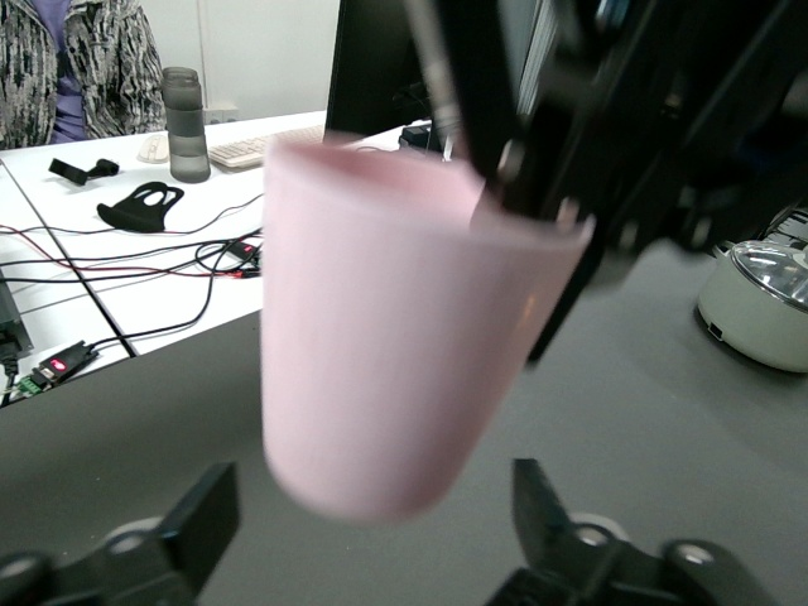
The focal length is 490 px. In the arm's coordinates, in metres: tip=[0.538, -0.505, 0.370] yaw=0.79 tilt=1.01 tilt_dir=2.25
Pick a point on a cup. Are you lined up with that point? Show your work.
Cup: pixel (404, 327)
Where the gripper would land if lowered vertically: (375, 502)
Error right in the image ~ -0.001 m
Error up in the image ~ 0.013 m
Image right, in the arm's axes = (cos(yaw), sin(yaw)) = (cos(0.79), sin(0.79)) = (0.704, 0.710)
Image up, in the arm's axes = (-sin(yaw), cos(yaw)) = (-0.710, 0.704)
Move = error right * image right + error up * image up = -0.001 * (0.704, 0.710) + 0.013 * (-0.710, 0.704) = (-0.010, 0.008) m
Target = tip + move = (0.538, -0.505) + (-0.010, 0.008) = (0.528, -0.497) m
Length of the move = sqrt((-0.010)**2 + 0.008**2) = 0.013 m
Lined up (within 0.02 m)? 0.013 < 0.02, so yes
